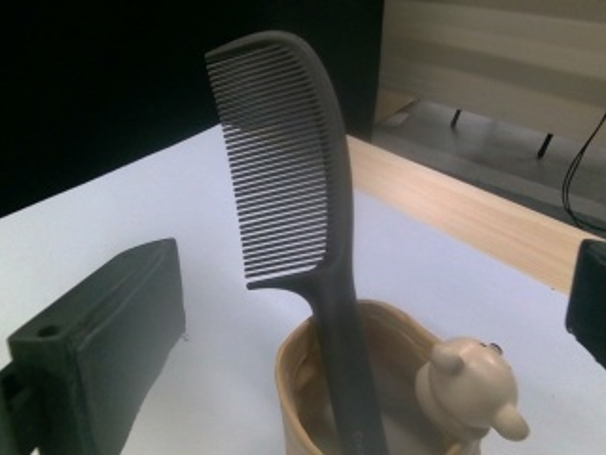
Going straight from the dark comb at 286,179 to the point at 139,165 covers 32.6 cm.
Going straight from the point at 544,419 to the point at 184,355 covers 20.3 cm.
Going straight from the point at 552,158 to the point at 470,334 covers 165.6 cm.
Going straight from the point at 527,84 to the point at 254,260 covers 135.5 cm.
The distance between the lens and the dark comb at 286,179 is 16.8 cm.
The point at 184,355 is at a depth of 25.6 cm.
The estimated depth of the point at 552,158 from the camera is 158.3 cm.
